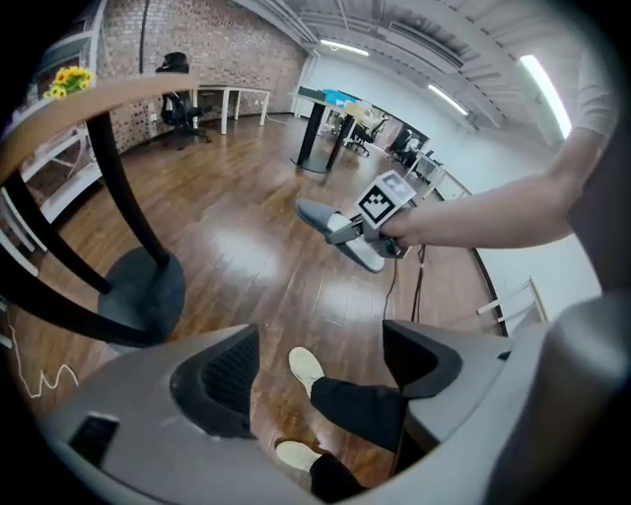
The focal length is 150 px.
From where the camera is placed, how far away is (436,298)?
108.6 cm

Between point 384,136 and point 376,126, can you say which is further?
point 384,136

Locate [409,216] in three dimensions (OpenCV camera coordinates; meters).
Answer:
(0.149, -0.055, 0.217)

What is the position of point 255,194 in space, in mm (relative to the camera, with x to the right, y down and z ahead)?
(-480, -433, 1077)

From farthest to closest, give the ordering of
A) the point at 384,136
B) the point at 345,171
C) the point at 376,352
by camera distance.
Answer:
the point at 384,136 > the point at 345,171 > the point at 376,352

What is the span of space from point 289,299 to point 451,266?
1948 millimetres

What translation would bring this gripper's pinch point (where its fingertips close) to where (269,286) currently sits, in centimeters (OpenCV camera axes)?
(-25.0, 12.9, 61.6)

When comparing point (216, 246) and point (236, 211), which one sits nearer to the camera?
point (216, 246)

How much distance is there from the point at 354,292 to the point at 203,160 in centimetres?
181.5

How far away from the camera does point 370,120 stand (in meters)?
2.689

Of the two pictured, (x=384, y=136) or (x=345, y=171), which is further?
(x=384, y=136)

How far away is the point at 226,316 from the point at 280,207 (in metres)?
0.805

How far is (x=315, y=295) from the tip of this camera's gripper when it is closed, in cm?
70.3

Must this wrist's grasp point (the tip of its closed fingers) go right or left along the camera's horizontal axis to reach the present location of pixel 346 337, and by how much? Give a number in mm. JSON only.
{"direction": "right", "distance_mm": 141}

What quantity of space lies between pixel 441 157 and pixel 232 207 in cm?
573.3

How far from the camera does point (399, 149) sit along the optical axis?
3596 mm

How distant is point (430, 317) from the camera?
0.948 meters

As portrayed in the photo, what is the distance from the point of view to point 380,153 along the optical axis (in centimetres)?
389.6

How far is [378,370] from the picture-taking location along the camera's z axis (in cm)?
64.0

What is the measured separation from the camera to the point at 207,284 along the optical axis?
61.6cm

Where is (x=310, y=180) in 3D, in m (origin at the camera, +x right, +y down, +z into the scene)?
(-0.078, -0.716, 1.459)

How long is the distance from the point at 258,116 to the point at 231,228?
12.295 ft

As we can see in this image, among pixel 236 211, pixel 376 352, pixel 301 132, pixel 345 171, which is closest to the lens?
pixel 376 352

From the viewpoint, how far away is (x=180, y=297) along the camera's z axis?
0.528 m

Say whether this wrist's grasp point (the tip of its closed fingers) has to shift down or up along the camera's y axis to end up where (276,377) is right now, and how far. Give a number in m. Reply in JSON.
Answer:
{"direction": "down", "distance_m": 0.477}

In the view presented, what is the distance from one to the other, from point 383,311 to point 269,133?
291.8 cm

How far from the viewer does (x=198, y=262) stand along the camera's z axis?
0.653 meters
